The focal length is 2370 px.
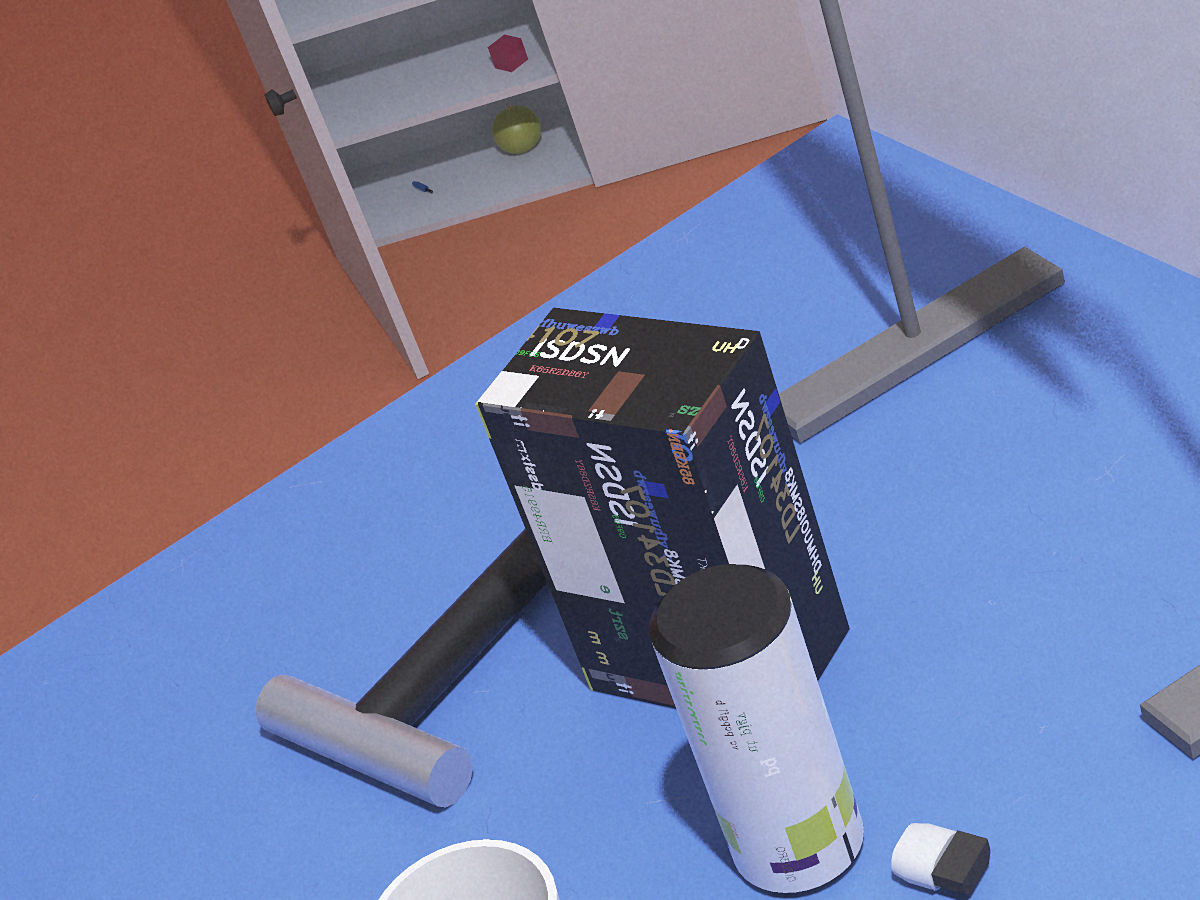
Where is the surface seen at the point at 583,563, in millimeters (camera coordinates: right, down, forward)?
(-7, 47, 981)

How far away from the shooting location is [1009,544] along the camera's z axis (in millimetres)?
1040

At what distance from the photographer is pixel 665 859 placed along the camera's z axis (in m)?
0.956

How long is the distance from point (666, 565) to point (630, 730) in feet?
0.327

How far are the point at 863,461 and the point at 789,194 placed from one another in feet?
0.792

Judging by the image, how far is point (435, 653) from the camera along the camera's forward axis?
105.6 cm

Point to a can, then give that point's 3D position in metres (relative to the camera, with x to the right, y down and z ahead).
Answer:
(758, 726), at (0.058, 0.100, 0.861)

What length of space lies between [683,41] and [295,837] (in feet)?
5.913

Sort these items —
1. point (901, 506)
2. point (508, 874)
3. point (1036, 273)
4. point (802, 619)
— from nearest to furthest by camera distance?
1. point (508, 874)
2. point (802, 619)
3. point (901, 506)
4. point (1036, 273)

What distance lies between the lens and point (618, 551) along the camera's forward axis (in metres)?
0.963

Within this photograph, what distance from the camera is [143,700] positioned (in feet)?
3.693

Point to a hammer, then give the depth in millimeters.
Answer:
(409, 690), 1045 millimeters

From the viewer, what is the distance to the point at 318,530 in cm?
118.9

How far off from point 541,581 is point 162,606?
0.209 m

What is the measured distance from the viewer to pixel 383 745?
1.017 metres

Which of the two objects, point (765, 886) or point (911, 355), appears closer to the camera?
point (765, 886)

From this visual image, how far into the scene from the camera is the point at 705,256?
1.279m

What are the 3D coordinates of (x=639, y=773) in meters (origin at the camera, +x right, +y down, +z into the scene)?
(0.017, 0.136, 0.997)

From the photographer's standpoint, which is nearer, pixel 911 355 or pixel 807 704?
pixel 807 704
